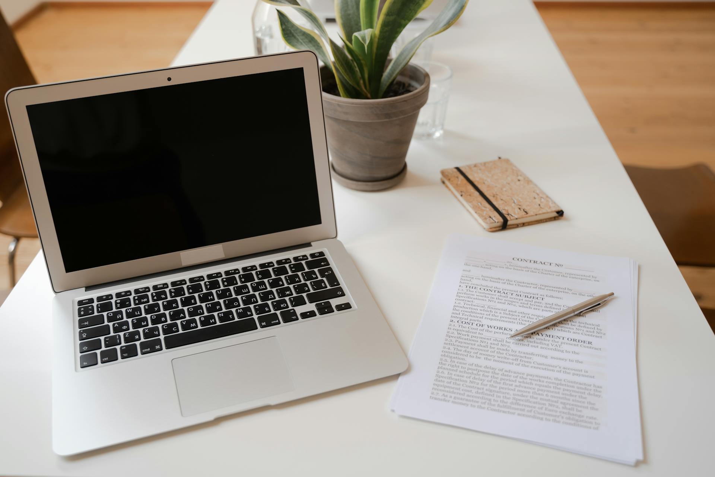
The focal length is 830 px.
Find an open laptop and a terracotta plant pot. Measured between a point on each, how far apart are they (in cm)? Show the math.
Open laptop: at (191, 246), depth ≈ 88.9 cm
Terracotta plant pot: at (372, 133), depth ≈ 97.7 cm
Offset in the image plane ≈ 23.7 cm
Depth offset = 97.7 - 88.9 = 8.8 cm
Straight-line distance = √(offset in the image plane² + depth offset²) = √(23.7² + 8.8²) = 25.3 cm
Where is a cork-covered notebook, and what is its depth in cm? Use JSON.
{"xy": [500, 195], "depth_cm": 100.6}
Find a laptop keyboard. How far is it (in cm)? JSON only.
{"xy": [206, 308], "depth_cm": 83.6}
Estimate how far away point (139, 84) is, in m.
0.84
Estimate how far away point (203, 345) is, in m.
0.80
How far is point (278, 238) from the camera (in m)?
0.91
